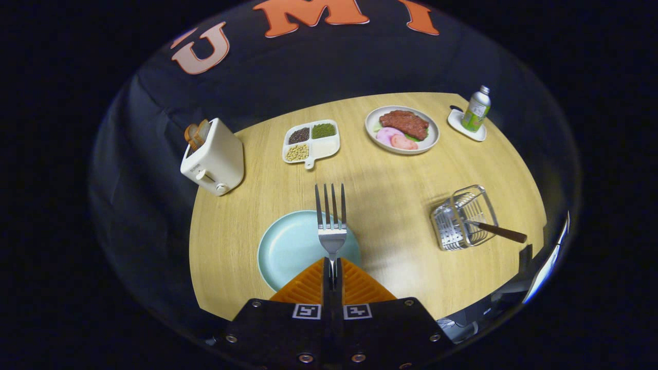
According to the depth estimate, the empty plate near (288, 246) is 12 inches from the camera.
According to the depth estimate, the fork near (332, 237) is 6 inches from the camera.
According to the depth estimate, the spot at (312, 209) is 14 inches from the camera.
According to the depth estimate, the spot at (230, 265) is 13 inches from the camera.
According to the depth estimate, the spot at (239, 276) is 12 inches from the camera.
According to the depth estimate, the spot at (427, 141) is 15 inches from the camera.
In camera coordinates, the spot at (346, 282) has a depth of 4 inches.
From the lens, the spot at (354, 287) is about 4 inches away.
